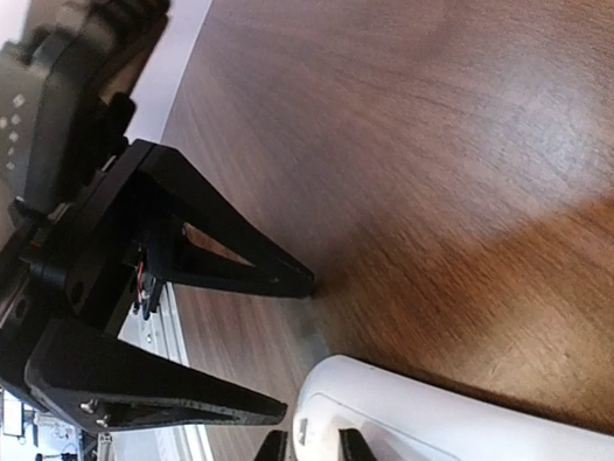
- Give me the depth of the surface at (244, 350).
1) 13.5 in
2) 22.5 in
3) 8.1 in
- 3)
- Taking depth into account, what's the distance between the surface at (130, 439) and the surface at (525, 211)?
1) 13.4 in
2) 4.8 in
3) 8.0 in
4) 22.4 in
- 4)
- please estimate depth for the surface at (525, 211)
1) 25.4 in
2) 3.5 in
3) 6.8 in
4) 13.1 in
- 2)
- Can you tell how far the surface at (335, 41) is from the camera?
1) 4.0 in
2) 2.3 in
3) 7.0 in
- 3)
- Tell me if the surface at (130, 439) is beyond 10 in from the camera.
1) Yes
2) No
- 1)
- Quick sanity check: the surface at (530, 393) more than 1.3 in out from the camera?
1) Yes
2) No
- 1)
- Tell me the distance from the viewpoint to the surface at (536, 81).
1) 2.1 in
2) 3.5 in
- 2)
